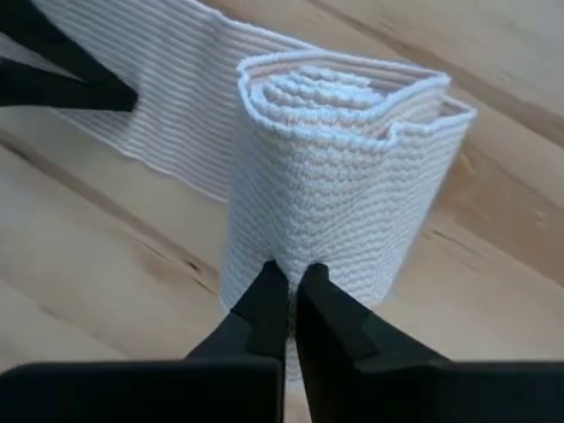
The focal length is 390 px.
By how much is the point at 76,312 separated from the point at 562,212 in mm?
252

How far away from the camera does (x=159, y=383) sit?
3.4 cm

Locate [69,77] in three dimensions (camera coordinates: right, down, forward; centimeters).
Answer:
(-8.3, -5.2, 14.5)

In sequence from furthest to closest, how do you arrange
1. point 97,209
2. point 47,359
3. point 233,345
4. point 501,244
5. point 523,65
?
point 47,359 → point 97,209 → point 501,244 → point 523,65 → point 233,345

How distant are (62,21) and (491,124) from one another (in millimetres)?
181

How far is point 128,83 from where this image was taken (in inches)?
6.61

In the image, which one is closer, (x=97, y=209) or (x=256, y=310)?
(x=256, y=310)

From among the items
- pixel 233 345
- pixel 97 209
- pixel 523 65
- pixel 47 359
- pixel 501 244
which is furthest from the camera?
pixel 47 359

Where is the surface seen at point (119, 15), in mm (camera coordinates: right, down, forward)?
(-68, -82, 157)

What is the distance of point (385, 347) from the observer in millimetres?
62

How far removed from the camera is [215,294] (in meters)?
0.20

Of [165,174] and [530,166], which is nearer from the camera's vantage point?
[530,166]

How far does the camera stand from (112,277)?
0.21m

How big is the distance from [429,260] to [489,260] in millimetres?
23

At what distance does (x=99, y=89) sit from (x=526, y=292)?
195 mm

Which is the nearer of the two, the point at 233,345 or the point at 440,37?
the point at 233,345

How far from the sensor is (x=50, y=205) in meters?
0.20

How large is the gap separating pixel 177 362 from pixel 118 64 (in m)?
0.16

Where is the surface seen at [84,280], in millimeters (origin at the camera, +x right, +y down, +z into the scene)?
(-115, 40, 218)

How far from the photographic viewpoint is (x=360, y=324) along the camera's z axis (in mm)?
70

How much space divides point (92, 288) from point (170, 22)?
15.3 cm

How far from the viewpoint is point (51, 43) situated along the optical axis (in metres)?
0.13

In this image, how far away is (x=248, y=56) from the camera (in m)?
0.15
